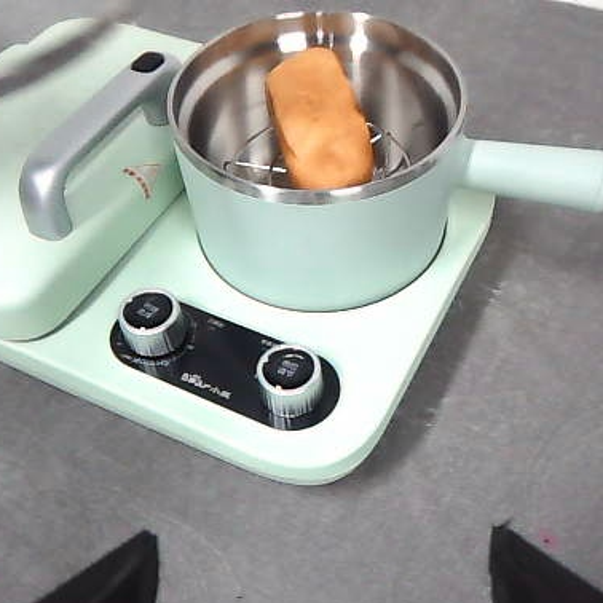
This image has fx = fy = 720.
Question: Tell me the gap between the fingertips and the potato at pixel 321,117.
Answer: Measured at the fingertips, my distance to the potato at pixel 321,117 is 0.30 m.

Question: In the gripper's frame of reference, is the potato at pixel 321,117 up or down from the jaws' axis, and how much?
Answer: For the arm to point straight at the potato at pixel 321,117, its up/down shift in the tool frame is 0.06 m up.

